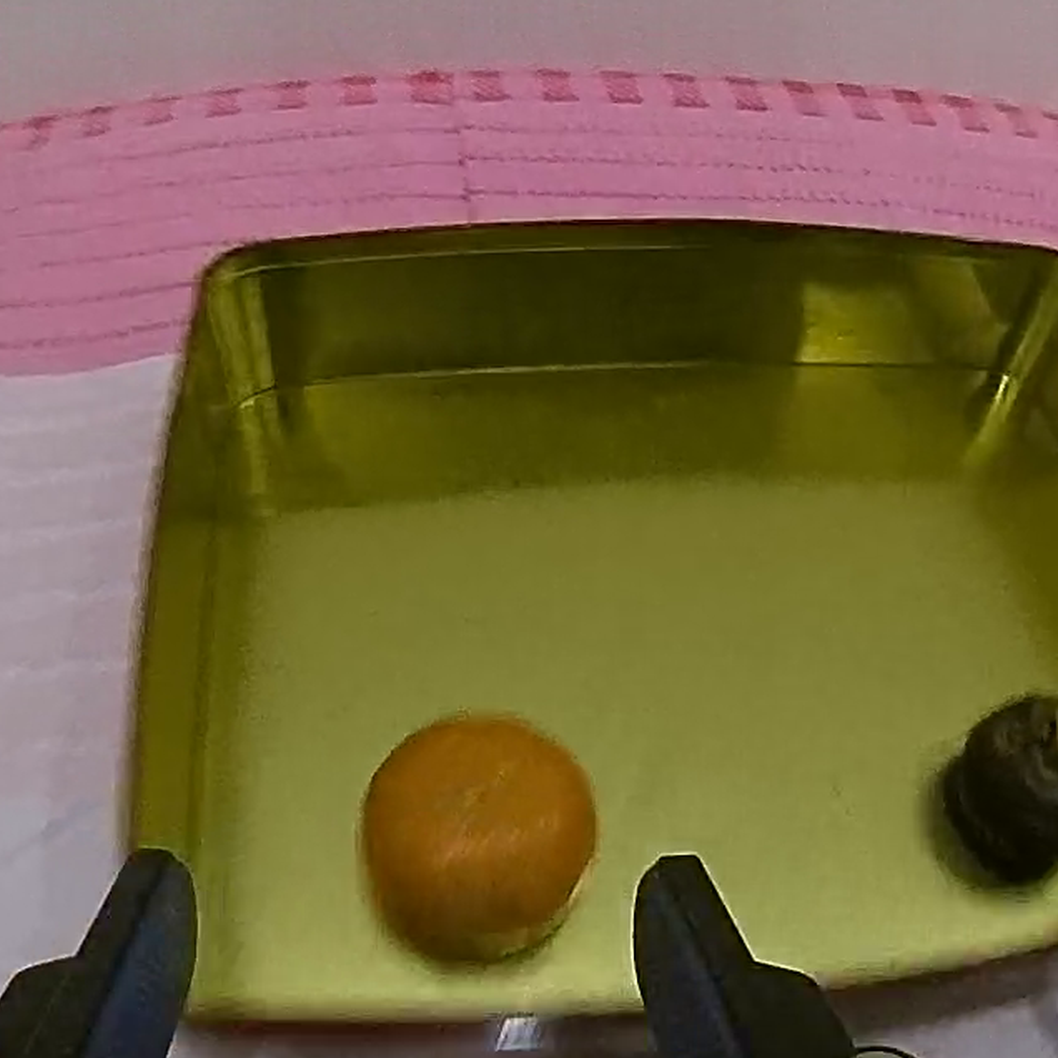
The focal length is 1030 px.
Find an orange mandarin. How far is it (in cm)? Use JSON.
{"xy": [481, 834], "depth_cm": 16.9}
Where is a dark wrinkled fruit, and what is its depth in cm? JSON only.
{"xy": [1033, 784], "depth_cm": 17.5}
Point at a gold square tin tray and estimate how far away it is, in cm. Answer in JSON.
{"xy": [739, 348], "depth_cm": 26.2}
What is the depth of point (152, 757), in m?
0.166
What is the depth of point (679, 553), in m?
0.237
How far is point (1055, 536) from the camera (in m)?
0.236
